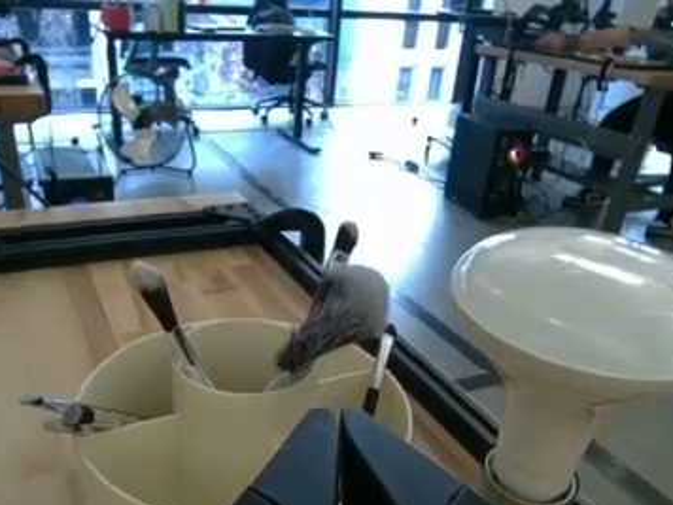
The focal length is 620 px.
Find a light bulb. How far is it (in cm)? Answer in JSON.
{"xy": [596, 324], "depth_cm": 19.2}
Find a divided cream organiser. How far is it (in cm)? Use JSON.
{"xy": [184, 449], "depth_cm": 25.6}
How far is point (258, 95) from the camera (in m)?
4.39
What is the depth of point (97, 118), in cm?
351.4
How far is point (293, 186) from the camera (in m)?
3.47
